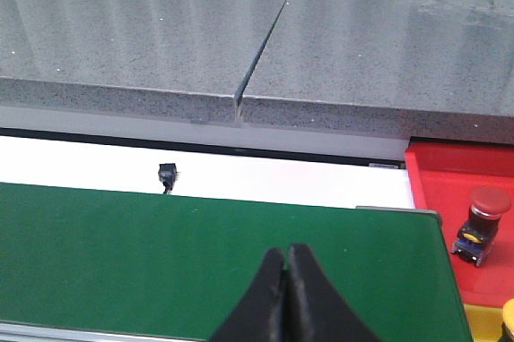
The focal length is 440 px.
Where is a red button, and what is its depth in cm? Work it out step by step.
Location: (491, 200)
Endpoints: (471, 200), (510, 200)
Size in pixels = 510 − 471 = 39 px
Real size ≈ 3.5 cm
Distance = focal length × real size / size in pixels = 440 × 3.5 / 39 = 39.5 cm
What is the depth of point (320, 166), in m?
0.587
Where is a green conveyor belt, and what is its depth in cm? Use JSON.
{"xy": [146, 264], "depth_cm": 35.4}
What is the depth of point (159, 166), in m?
0.580
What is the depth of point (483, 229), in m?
0.427
